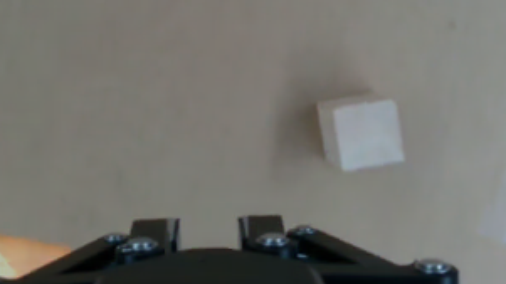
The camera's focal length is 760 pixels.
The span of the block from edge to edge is three centimetres.
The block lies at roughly thirty-five centimetres from the camera.
